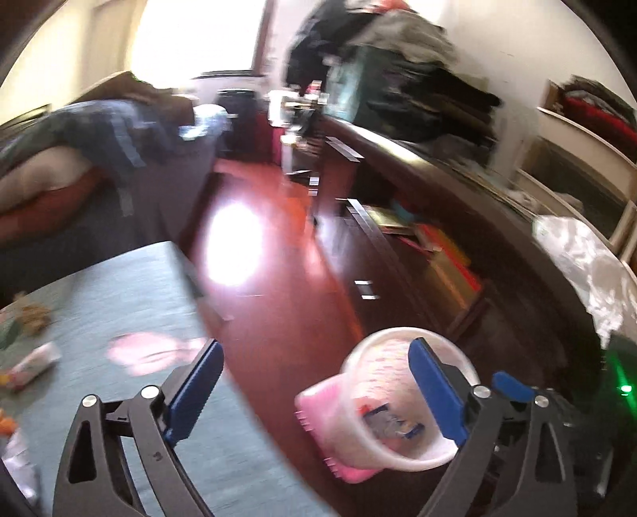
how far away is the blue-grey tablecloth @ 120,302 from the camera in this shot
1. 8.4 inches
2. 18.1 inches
1
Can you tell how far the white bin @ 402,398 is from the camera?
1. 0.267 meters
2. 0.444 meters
2
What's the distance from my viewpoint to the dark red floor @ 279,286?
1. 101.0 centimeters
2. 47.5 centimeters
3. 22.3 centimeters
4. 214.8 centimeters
1
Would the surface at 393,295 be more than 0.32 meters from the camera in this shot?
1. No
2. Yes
2
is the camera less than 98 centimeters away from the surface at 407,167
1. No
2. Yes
2
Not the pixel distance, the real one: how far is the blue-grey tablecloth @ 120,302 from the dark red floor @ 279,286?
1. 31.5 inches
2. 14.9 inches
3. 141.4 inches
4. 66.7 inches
1
